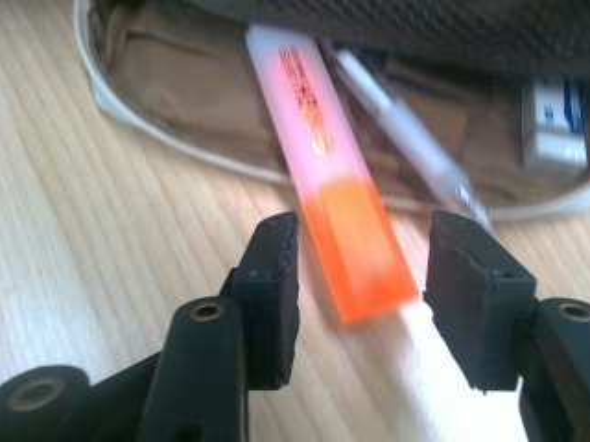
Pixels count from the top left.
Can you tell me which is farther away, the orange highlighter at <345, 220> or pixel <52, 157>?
pixel <52, 157>
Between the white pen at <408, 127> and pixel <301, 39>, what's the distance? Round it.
approx. 5 centimeters
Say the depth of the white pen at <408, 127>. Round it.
approx. 14 centimeters
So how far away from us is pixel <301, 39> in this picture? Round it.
approx. 15 centimeters
